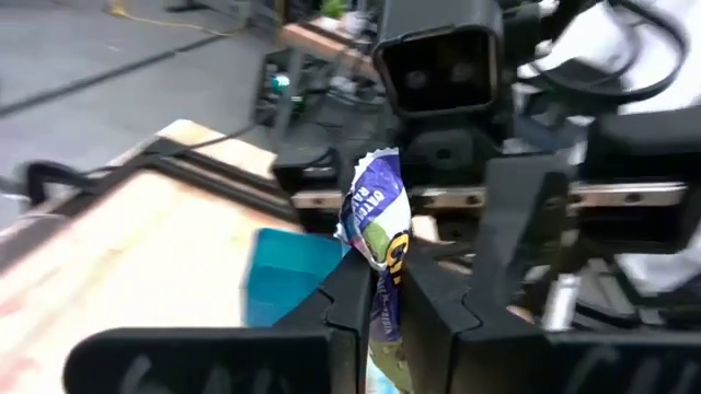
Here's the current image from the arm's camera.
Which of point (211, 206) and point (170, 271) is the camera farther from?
point (211, 206)

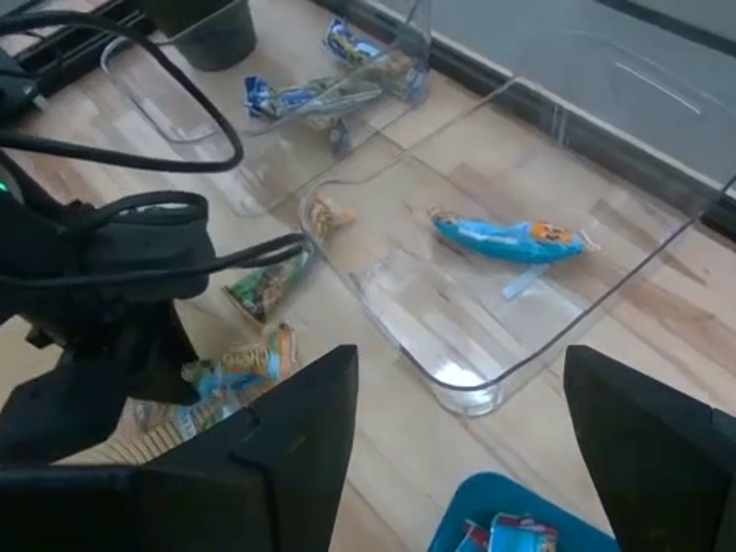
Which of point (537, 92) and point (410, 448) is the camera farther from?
point (537, 92)

